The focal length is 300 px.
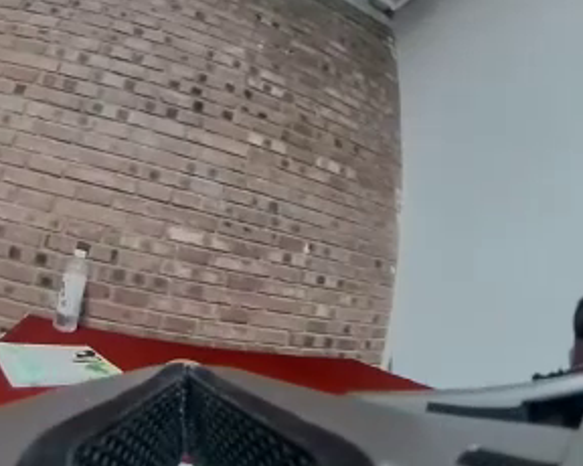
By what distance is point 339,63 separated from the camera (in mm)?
1430

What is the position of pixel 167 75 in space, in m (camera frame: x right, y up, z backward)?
(-0.413, 0.568, -0.945)

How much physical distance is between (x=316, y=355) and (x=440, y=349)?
0.513 meters

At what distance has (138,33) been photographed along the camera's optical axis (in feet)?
2.925

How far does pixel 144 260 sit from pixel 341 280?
31.31 inches

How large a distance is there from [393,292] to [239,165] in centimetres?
93.9

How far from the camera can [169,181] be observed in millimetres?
931

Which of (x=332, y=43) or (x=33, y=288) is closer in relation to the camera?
(x=33, y=288)

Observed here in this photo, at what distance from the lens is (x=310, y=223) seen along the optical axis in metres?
1.241

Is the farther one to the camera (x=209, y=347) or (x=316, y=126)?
(x=316, y=126)

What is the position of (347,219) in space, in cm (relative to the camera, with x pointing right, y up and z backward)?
(23.6, 5.4, -135.2)

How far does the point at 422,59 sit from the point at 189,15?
124.2 cm

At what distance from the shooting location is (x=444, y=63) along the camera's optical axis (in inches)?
57.74

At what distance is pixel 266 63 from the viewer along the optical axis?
3.901ft

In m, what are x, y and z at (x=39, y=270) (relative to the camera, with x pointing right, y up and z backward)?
(-0.718, -0.125, -0.685)

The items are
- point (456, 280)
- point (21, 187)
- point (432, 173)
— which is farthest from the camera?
point (432, 173)

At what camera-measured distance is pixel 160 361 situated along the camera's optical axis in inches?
26.38

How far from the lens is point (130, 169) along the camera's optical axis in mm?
859

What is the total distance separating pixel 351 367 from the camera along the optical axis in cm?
112.1

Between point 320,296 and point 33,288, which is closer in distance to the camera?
point 33,288

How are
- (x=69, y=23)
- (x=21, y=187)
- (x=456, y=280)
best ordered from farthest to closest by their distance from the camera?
(x=456, y=280)
(x=69, y=23)
(x=21, y=187)

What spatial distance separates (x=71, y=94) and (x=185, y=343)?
91.6 cm

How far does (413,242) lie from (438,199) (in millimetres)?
218
